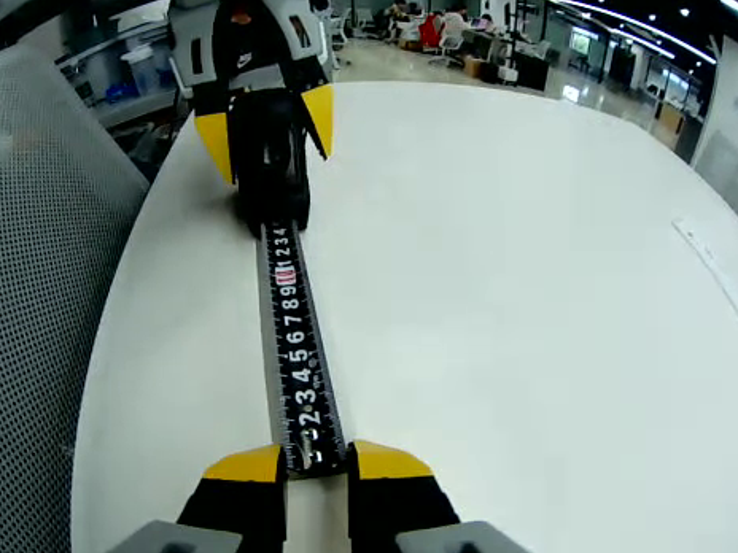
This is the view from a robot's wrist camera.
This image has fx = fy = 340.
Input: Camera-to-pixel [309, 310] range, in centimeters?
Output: About 16.2 cm
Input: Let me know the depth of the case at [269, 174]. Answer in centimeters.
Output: About 18.7 cm
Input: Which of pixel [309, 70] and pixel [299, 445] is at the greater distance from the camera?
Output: Pixel [309, 70]
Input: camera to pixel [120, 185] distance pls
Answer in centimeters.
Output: About 24.1 cm
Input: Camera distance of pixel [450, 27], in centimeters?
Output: About 385.9 cm
